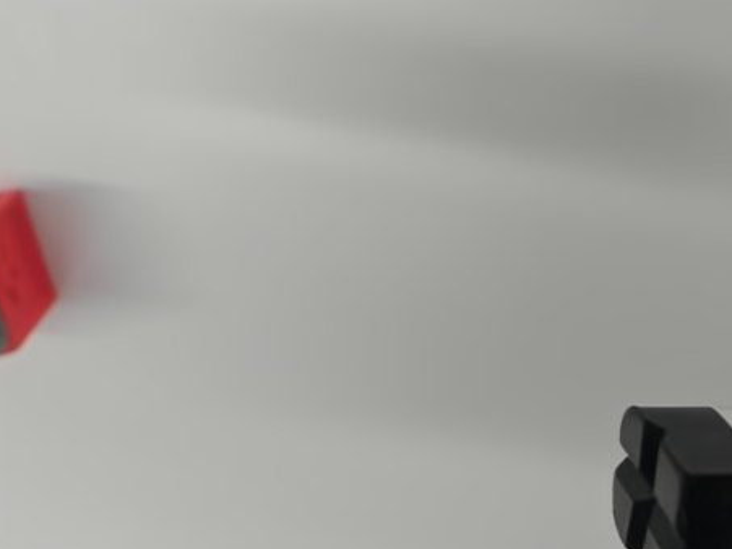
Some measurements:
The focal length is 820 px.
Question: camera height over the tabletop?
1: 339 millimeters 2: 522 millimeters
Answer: 1: 339 millimeters

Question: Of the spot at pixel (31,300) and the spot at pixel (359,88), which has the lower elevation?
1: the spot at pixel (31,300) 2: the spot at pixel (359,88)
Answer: 2: the spot at pixel (359,88)

